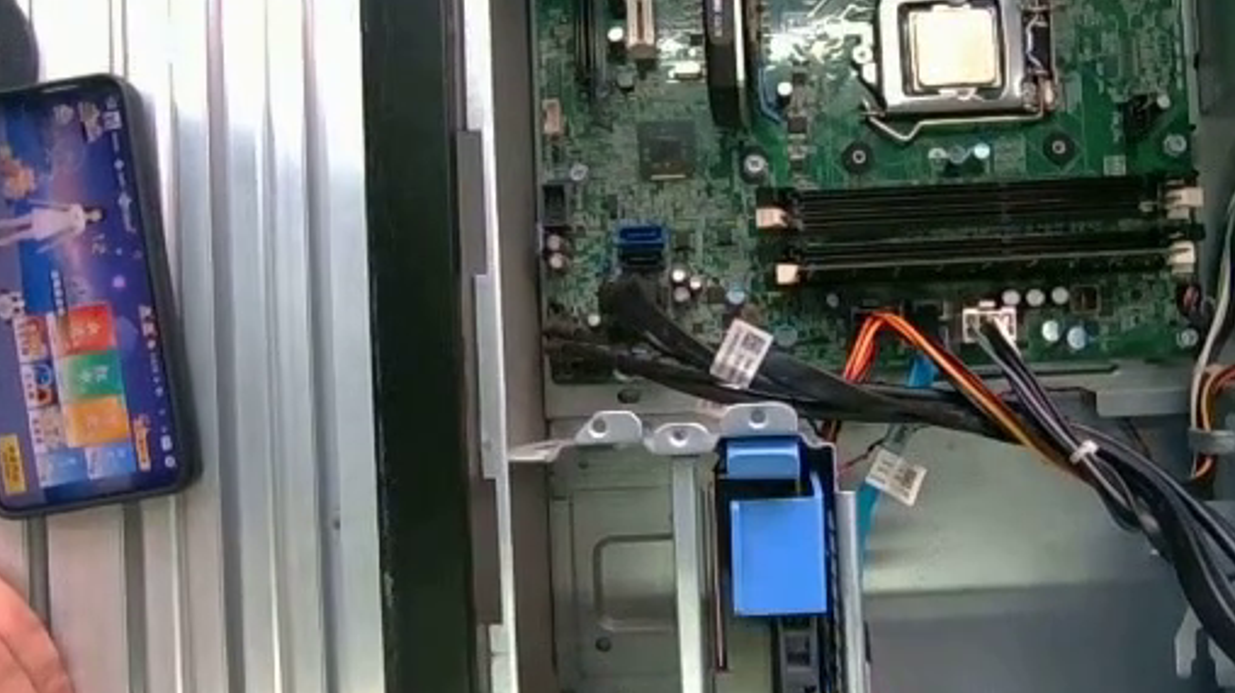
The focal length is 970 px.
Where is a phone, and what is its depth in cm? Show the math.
Location: (57, 217)
Edge pixels: (33, 87), (95, 501)
Size in the image = sqrt((95 - 33)**2 + (501 - 87)**2) = 419 px
Actual size ~ 16.4 cm
Depth = focal length * actual size / size in the image = 970 * 16.4 / 419 = 38.0 cm
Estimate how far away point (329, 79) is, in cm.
38.3
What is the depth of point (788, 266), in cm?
33.7
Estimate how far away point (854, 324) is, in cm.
33.7
